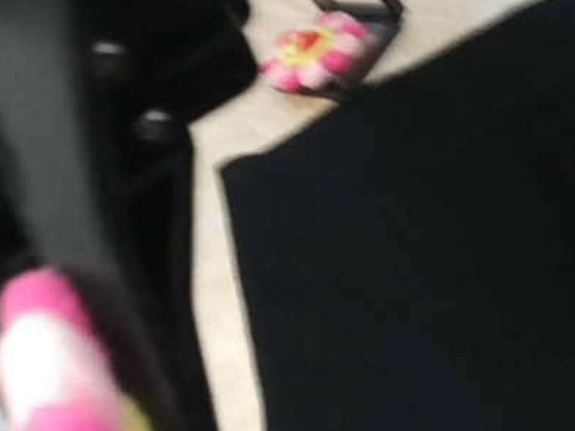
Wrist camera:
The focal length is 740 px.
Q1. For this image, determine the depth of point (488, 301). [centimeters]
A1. It's 32.5 centimeters away.

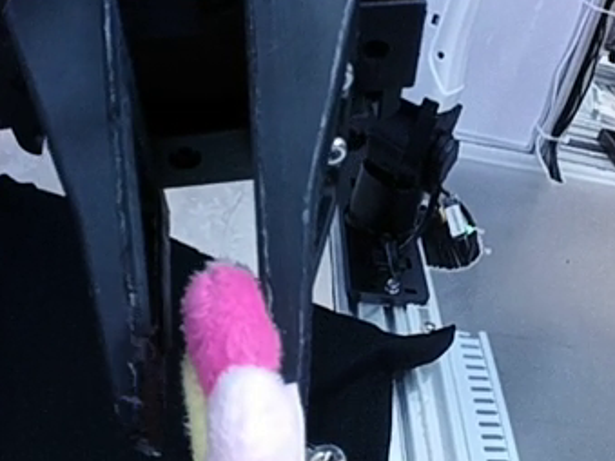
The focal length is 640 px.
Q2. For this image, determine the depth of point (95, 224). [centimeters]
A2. It's 9.0 centimeters away.

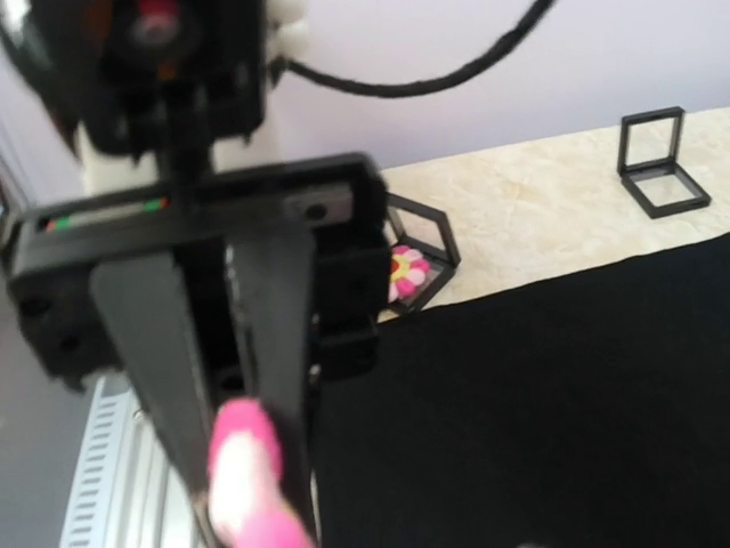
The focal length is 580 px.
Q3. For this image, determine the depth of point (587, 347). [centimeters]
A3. It's 43.4 centimeters away.

